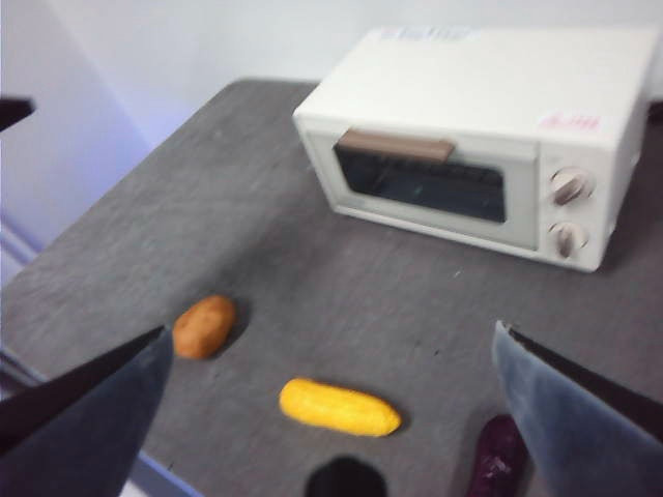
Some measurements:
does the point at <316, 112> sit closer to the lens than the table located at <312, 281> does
Yes
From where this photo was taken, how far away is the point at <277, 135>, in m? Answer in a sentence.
The camera sees the point at <277, 135> at a depth of 0.948 m.
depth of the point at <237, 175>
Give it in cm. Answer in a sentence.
Looking through the camera, the point at <237, 175> is about 89.4 cm away.
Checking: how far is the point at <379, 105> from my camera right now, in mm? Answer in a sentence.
Seen from the camera, the point at <379, 105> lies at a depth of 535 mm.
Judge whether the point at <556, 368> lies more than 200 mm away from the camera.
No
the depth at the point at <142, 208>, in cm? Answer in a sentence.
The estimated depth of the point at <142, 208> from the camera is 90.6 cm.
